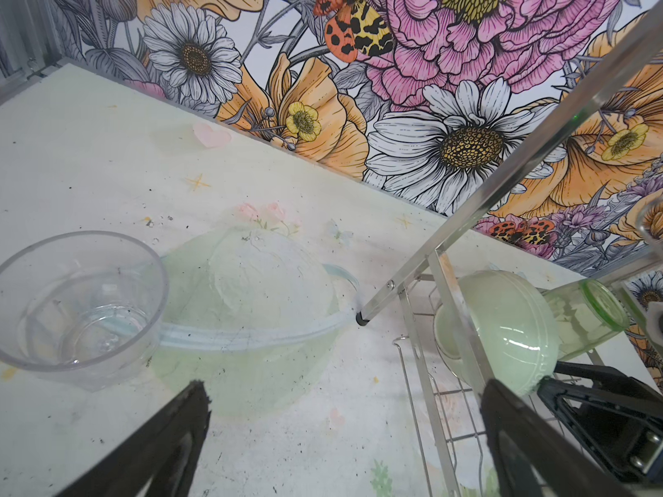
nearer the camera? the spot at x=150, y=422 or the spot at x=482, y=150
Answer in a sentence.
The spot at x=150, y=422 is nearer.
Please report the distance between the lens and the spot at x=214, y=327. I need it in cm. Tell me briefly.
Roughly 27.7 cm.
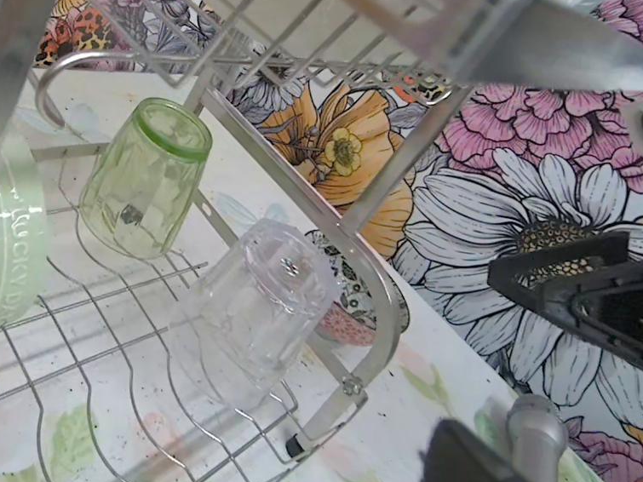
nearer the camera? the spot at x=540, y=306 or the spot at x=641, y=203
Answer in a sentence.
The spot at x=540, y=306 is nearer.
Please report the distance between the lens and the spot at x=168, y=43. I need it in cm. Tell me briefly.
Roughly 80.7 cm.
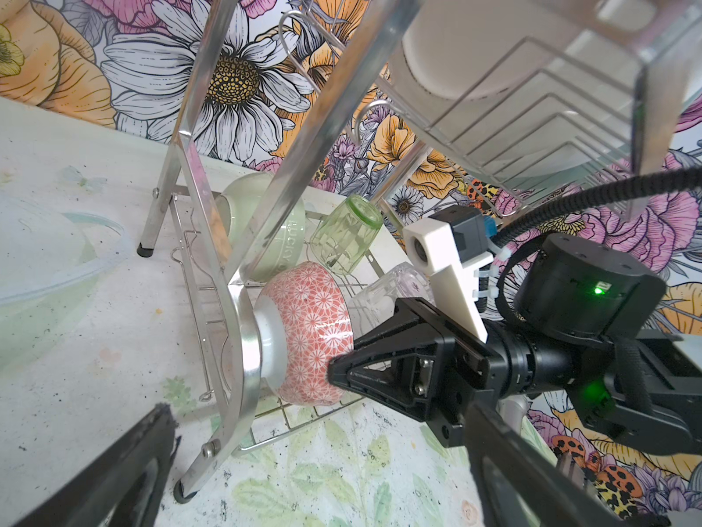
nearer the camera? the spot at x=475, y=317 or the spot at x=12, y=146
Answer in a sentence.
The spot at x=475, y=317 is nearer.
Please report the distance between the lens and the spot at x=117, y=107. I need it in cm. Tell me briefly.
Roughly 41.6 cm.
